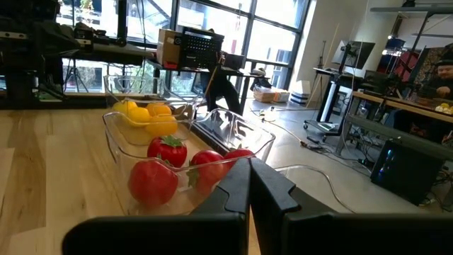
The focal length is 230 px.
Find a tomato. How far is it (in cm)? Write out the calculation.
Pixel: (167, 149)
Edges: (150, 143), (186, 156)
Apparent span = √((186 - 150)² + (156 - 143)²) = 38 px
Actual span ≈ 6.4 cm
Depth = focal length · actual span / apparent span = 230 · 6.4 / 38 = 38.7 cm
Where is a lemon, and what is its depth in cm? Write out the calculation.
Pixel: (163, 127)
Edges: (145, 128), (176, 123)
Apparent span = √((176 - 145)² + (128 - 123)²) = 31 px
Actual span ≈ 7.2 cm
Depth = focal length · actual span / apparent span = 230 · 7.2 / 31 = 53.4 cm
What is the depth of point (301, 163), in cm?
273.3
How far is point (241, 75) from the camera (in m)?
3.024
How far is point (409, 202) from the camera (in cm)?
234.7
